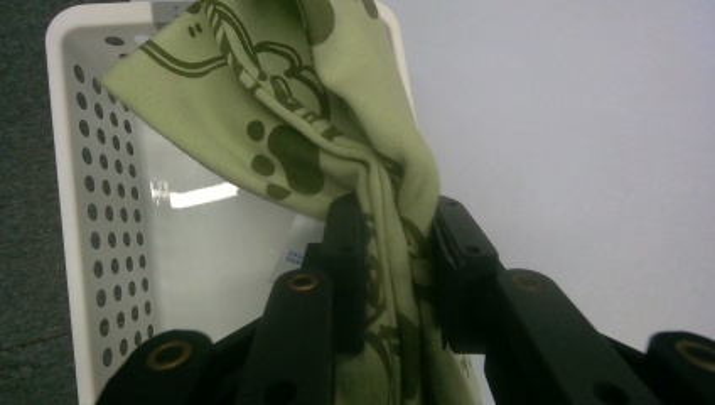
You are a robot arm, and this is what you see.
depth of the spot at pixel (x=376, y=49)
approximately 9.7 centimeters
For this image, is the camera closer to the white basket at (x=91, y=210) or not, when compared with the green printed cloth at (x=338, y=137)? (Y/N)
N
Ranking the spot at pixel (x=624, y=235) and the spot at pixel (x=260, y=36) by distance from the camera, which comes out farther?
the spot at pixel (x=624, y=235)
